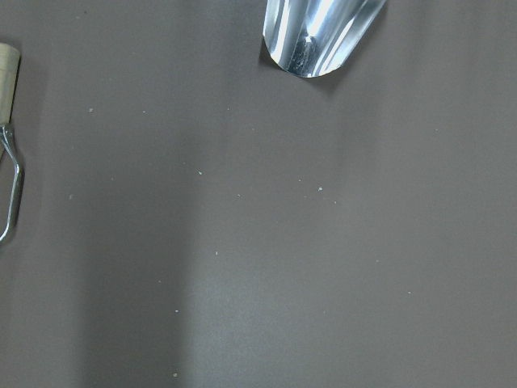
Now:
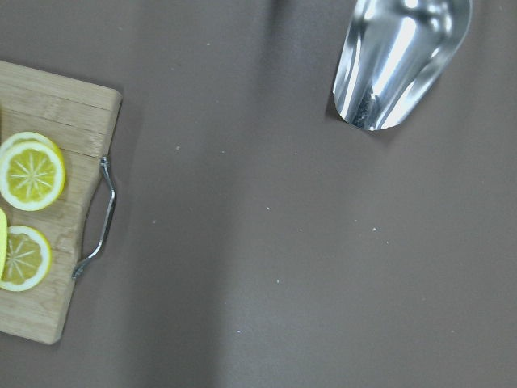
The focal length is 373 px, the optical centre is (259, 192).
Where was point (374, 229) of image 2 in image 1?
[320, 188]
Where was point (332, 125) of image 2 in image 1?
[267, 74]
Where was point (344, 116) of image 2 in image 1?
[279, 63]
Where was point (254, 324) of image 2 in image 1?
[194, 302]
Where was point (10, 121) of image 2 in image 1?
out of view
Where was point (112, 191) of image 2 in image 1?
[16, 166]
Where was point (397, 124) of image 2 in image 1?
[338, 67]
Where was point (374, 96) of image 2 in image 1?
[310, 39]
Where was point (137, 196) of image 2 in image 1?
[49, 169]
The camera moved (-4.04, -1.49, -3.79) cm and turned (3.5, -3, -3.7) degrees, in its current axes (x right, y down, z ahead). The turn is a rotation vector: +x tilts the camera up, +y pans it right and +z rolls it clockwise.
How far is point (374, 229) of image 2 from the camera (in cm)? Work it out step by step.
Match in image 1: (320, 188)
Lens distortion: small
Corrected for the turn = (320, 188) rotated by (-3.5, 3, 3.7) degrees = (340, 215)
Shift in x = 340 − 374 = -34 px
Pixels from centre = 340 − 259 = 81 px
Depth = (focal length × move right − pixels from centre × move ahead) ÷ shift = (373 × (-4.04) − 81 × (-3.79)) ÷ (-34) = (-1506.92 − (-306.99)) ÷ (-34) = -1199.93 ÷ (-34) = 35.3 cm
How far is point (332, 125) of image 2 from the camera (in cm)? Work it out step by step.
Match in image 1: (267, 74)
Lens distortion: small
Corrected for the turn = (267, 74) rotated by (-3.5, 3, 3.7) degrees = (293, 100)
Shift in x = 293 − 332 = -39 px
Pixels from centre = 293 − 259 = 34 px
Depth = (focal length × move right − pixels from centre × move ahead) ÷ shift = (373 × (-4.04) − 34 × (-3.79)) ÷ (-39) = (-1506.92 − (-128.86)) ÷ (-39) = -1378.06 ÷ (-39) = 35.3 cm
